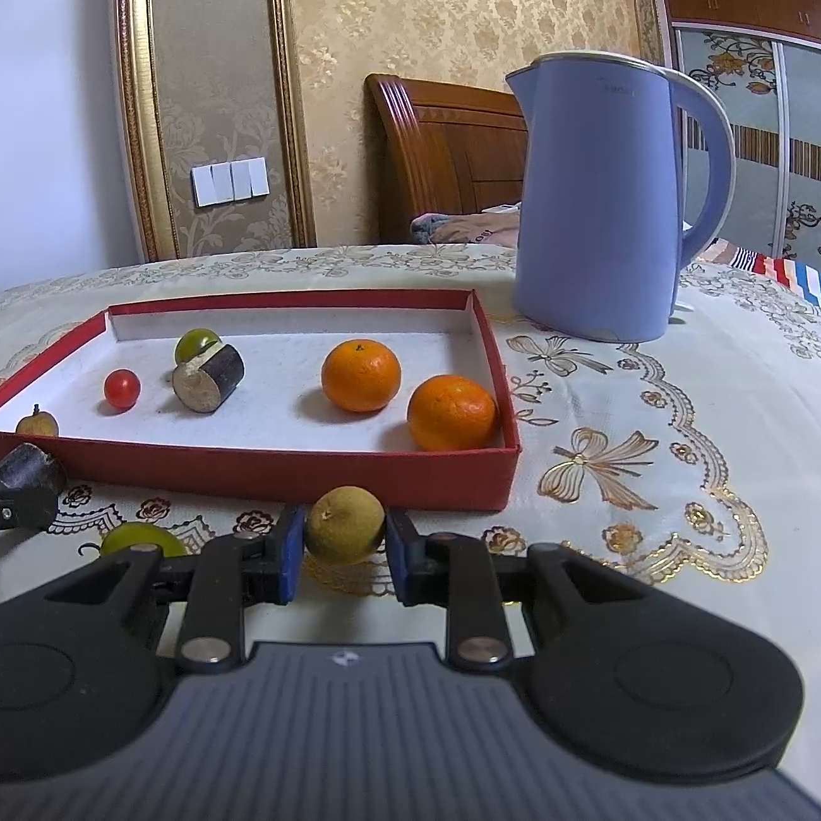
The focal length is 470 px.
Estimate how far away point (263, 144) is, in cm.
96.3
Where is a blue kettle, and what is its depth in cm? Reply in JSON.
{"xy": [604, 243], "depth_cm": 30.6}
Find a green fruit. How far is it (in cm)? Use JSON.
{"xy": [194, 340], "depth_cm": 30.8}
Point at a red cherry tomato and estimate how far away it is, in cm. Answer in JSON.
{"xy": [120, 383], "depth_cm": 28.5}
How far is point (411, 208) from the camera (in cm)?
113.6
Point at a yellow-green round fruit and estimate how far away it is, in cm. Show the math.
Position in the image: (345, 525)
Endpoints: (344, 486), (344, 564)
Apparent size = 564 − 486 = 78 px
Real size ≈ 2.3 cm
Depth = focal length × real size ÷ apparent size = 470 × 2.3 ÷ 78 = 13.9 cm
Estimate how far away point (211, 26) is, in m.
0.770
